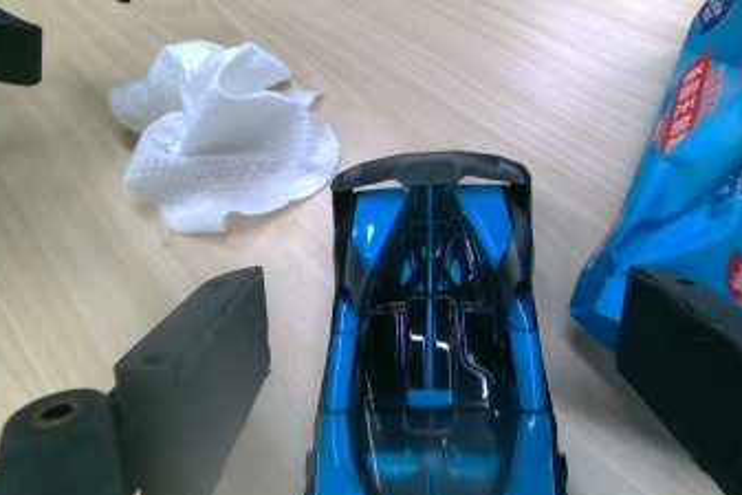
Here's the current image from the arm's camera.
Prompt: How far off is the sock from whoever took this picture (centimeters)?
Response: I can't see the sock here.

Prompt: Where in the image can you see the crumpled white wipe?
Response: (225, 135)

